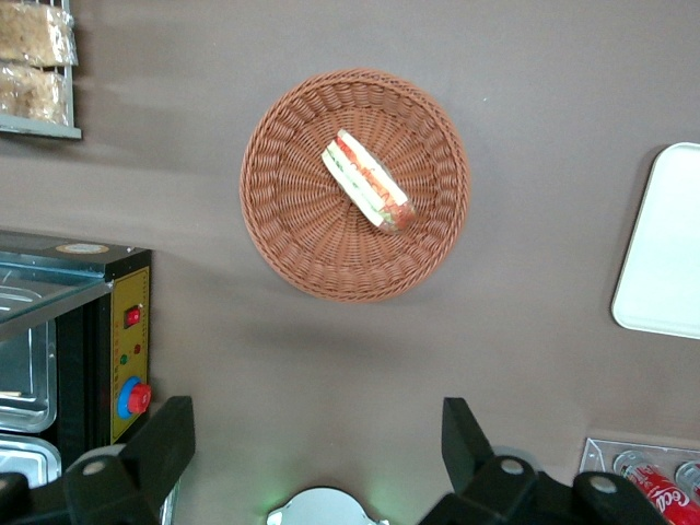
- Smaller in real life: the sandwich or the basket at (286, 224)?
- The sandwich
- i want the sandwich at (366, 182) where the basket at (286, 224) is. how far left/right, up/down and forward/back in camera terms? I need it in centimetres.
- Left 11.0 centimeters; down 4.0 centimeters; forward 9.9 centimeters
